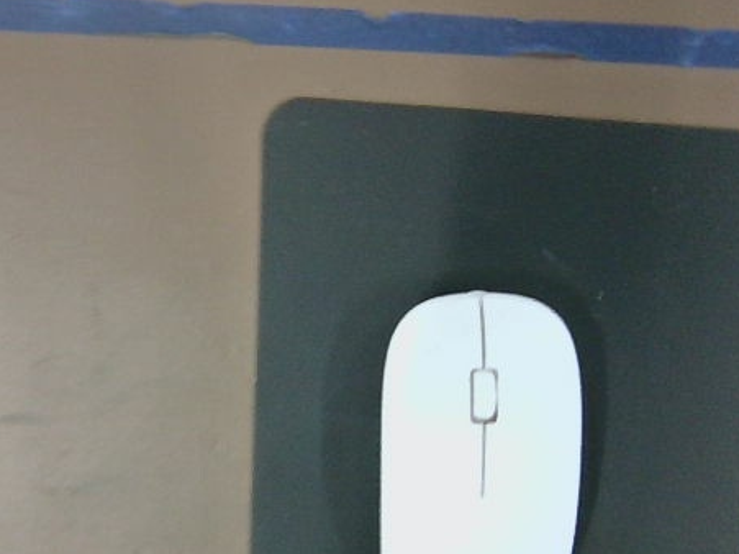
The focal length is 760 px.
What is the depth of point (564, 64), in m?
0.21
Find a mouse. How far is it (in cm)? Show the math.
Position in the image: (482, 389)
Opposite edges: (380, 463), (580, 463)
Size in the image = 580 - 380 = 200 px
Physical size ≈ 5.9 cm
Depth = focal length × physical size / size in the image = 760 × 5.9 / 200 = 22.4 cm
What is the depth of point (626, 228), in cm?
22.8
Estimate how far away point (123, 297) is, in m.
0.23
